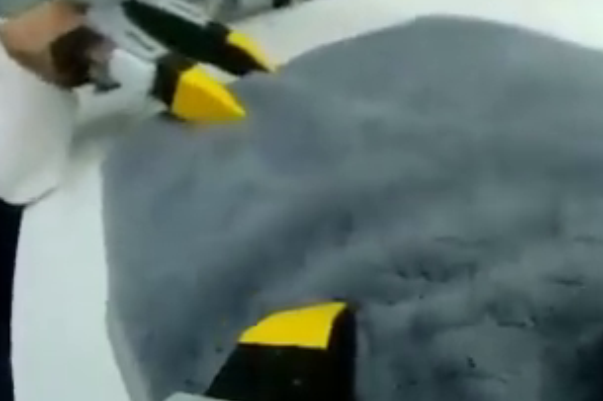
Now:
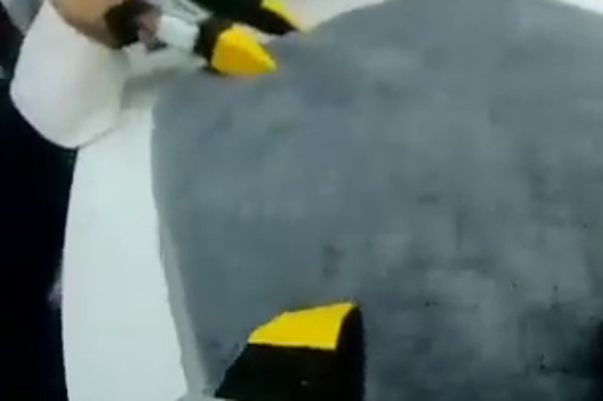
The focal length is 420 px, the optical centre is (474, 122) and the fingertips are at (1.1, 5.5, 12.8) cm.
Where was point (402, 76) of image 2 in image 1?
[380, 117]
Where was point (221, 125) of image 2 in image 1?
[182, 179]
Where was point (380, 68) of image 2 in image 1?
[356, 109]
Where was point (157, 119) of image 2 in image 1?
[107, 174]
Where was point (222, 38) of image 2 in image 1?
[183, 78]
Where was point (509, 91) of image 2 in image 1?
[499, 128]
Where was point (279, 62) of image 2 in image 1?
[246, 106]
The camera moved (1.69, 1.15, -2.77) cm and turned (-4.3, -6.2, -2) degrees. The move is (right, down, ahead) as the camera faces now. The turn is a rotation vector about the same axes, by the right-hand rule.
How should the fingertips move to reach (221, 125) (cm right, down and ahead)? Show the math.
Match in image 1: (182, 179)
Lens distortion: too large to triangulate
Depth by eye ≈ 21.0 cm
Right of the camera ≈ -14.6 cm
Down from the camera ≈ 0.2 cm
From the fingertips = (right, down, depth) − fingertips = (-14.6, 0.2, 21.0) − (1.1, 5.5, 12.8) = (-15.7, -5.3, 8.2) cm
Is that point where the fingertips would close? no
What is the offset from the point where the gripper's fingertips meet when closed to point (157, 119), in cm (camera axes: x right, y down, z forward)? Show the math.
Match in image 1: (107, 174)
Lens distortion: too large to triangulate
Depth by eye ≈ 22.5 cm
Right of the camera ≈ -21.6 cm
Down from the camera ≈ -0.2 cm
From the fingertips = (right, down, depth) − fingertips = (-21.6, -0.2, 22.5) − (1.1, 5.5, 12.8) = (-22.7, -5.7, 9.7) cm
Is that point where the fingertips would close? no
